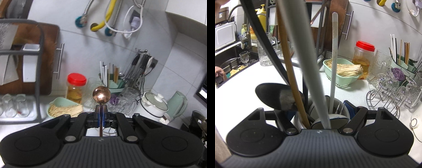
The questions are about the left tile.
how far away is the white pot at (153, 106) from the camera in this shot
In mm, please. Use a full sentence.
The camera's distance to the white pot at (153, 106) comes out to 474 mm.

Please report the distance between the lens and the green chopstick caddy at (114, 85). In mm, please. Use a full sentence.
The distance from the camera to the green chopstick caddy at (114, 85) is 595 mm.

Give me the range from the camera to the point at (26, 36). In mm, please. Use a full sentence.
The depth at the point at (26, 36) is 283 mm.

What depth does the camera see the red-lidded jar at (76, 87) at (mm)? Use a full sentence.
From the viewpoint of this photo, the red-lidded jar at (76, 87) is 464 mm away.

